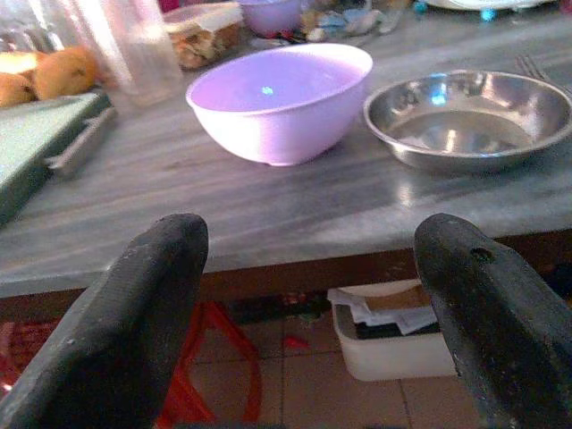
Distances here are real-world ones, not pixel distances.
distance pixel (125,37) and pixel (431,48)
Roughly is fine.
Answer:
14 inches
Distance from pixel (393,315) to pixel (362,95)? Roughly is fine.
Answer:
21 inches
what depth is pixel (399,294) at
Roughly is fine.
Answer:
28 inches
Please tell me whether pixel (257,16) or pixel (393,315) is farther from the camera.
Answer:
Pixel (393,315)
Please determine whether pixel (453,348) is closer to the camera than pixel (362,95). Reply YES or NO.
Answer:
YES
What's the spatial distance between pixel (257,16) and pixel (399,294)? Roughly is fine.
Answer:
22 inches
What's the z-distance of pixel (431,48) from the camera? Roughly is fine.
Answer:
18 inches
